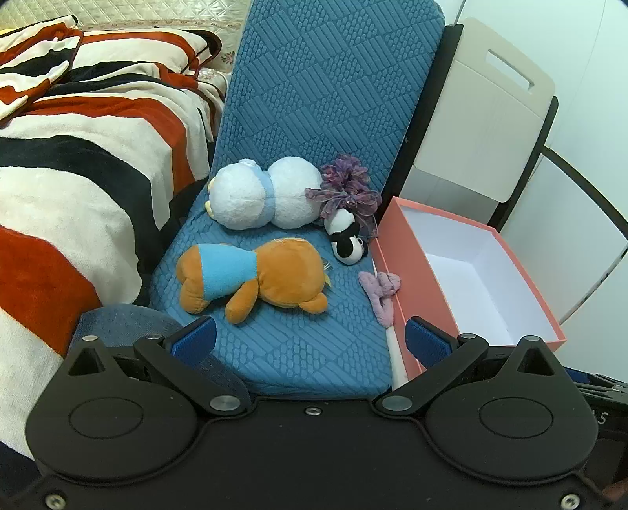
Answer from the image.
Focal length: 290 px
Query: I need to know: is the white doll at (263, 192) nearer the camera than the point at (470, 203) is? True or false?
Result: true
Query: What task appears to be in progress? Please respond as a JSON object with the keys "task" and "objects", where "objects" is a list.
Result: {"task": "apparently preparing to pick up soft toys, possibly to place them in the box", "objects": ["plush toys", "pink box"]}
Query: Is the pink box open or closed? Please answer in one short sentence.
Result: The pink box is open.
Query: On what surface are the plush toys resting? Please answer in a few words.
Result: A blue quilted chair cushion
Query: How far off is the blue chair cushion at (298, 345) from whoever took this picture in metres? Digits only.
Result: 0.388
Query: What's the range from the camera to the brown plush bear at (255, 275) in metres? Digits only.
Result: 0.394
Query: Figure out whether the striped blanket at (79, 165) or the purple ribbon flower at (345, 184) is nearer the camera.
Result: striped blanket
